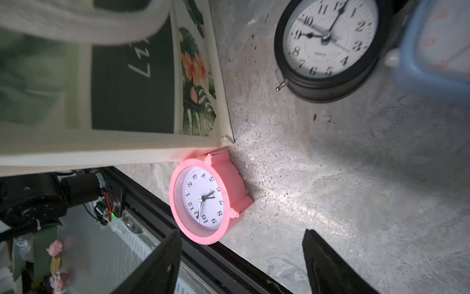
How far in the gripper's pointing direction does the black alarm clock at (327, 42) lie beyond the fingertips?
3.9 inches
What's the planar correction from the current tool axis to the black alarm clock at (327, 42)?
right 2.9 inches, up 3.9 inches
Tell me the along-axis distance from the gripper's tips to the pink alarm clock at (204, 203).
4.2 inches
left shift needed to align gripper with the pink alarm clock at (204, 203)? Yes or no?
yes
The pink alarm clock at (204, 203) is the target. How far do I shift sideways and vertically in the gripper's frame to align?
left 2.0 inches, down 3.2 inches
